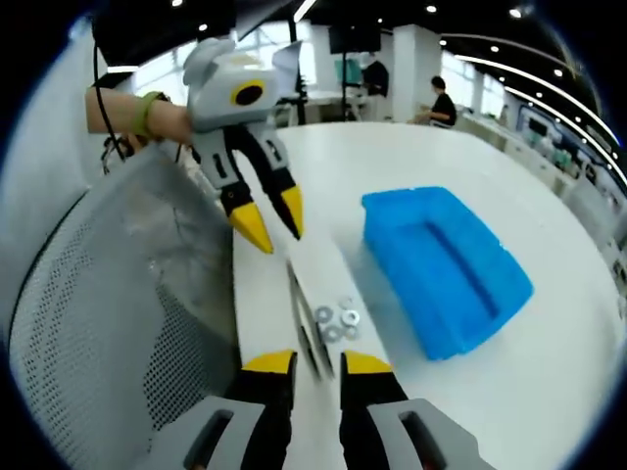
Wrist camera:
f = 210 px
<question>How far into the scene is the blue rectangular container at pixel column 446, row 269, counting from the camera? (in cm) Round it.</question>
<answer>approximately 19 centimetres</answer>
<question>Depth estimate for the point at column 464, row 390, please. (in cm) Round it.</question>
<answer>approximately 11 centimetres</answer>
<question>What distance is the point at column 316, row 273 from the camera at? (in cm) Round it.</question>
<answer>approximately 20 centimetres</answer>
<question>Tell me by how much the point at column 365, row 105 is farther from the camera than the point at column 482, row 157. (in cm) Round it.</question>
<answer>approximately 132 centimetres</answer>
